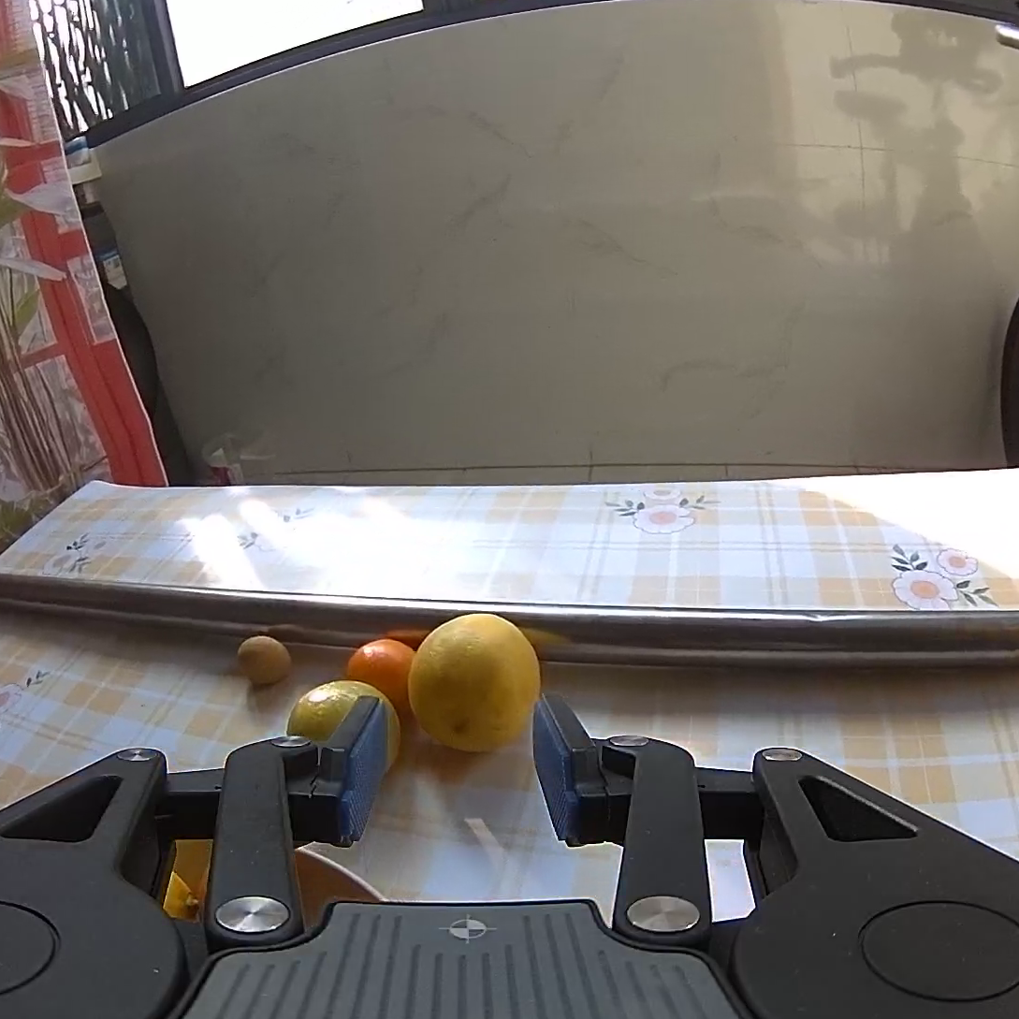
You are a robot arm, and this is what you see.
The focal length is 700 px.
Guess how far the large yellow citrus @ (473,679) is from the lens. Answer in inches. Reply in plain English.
From the lens, the large yellow citrus @ (473,679) is about 10.9 in away.
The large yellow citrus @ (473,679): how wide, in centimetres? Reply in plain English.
Width-wise, the large yellow citrus @ (473,679) comes in at 5.5 cm.
